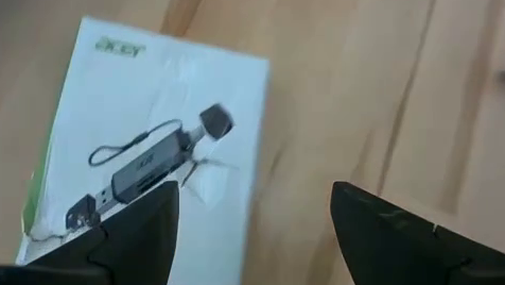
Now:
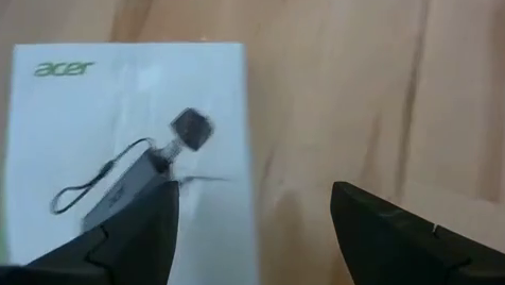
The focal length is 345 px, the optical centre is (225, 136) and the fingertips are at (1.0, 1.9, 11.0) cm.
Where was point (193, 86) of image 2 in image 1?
[224, 86]
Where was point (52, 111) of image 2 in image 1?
[104, 81]
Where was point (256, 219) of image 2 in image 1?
[253, 208]
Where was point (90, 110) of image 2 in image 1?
[136, 87]
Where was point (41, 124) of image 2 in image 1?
[93, 91]
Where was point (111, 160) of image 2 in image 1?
[146, 131]
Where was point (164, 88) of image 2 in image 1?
[200, 83]
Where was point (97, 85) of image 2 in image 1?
[144, 68]
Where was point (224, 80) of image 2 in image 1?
[249, 86]
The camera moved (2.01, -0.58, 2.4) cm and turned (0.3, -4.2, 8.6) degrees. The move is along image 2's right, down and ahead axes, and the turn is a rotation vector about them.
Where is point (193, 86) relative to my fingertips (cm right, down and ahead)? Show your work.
Match in image 1: (224, 86)
Lens distortion: small
Corrected for the turn = (224, 86) rotated by (-0.3, 4.2, -8.6) degrees = (242, 87)
Disparity in x = 242 - 193 = 49 px
Pixels from centre = 242 - 225 = 17 px
Depth = (focal length * move right - pixels from centre * move ahead) / disparity = (345 * 2.01 - 17 * 2.4) / 49 = (693.45 - 40.8) / 49 = 652.65 / 49 = 13.3 cm
Right of the camera = (x - centre x) * depth / focal length = (193 - 225) * 13.3 / 345 = -1.2 cm
Down from the camera = (y - centre y) * depth / focal length = (86 - 136) * 13.3 / 345 = -1.9 cm
Offset = (right, down, depth) - fingertips = (-1.2, -1.9, 13.3) - (1.0, 1.9, 11.0) = (-2.2, -3.8, 2.3) cm
Between the fingers? no
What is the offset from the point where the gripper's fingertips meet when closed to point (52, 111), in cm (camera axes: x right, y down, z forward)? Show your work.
Match in image 1: (104, 81)
Lens distortion: small
Corrected for the turn = (104, 81) rotated by (-0.3, 4.2, -8.6) degrees = (125, 100)
Disparity in x = 125 - 52 = 73 px
Pixels from centre = 125 - 225 = -100 px
Depth = (focal length * move right - pixels from centre * move ahead) / disparity = (345 * 2.01 - (-100) * 2.4) / 73 = (693.45 - (-240)) / 73 = 933.45 / 73 = 12.8 cm
Right of the camera = (x - centre x) * depth / focal length = (52 - 225) * 12.8 / 345 = -6.4 cm
Down from the camera = (y - centre y) * depth / focal length = (111 - 136) * 12.8 / 345 = -0.9 cm
Offset = (right, down, depth) - fingertips = (-6.4, -0.9, 12.8) - (1.0, 1.9, 11.0) = (-7.4, -2.8, 1.8) cm
Between the fingers? no
